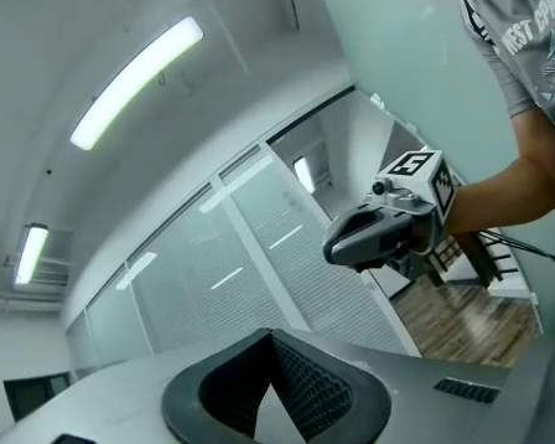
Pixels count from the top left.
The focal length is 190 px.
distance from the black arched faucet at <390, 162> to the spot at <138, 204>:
No black arched faucet in view.
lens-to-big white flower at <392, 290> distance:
Big white flower not found.
the spot at <89, 199> or the blinds at <235, 274> in front:
The blinds at <235, 274>.
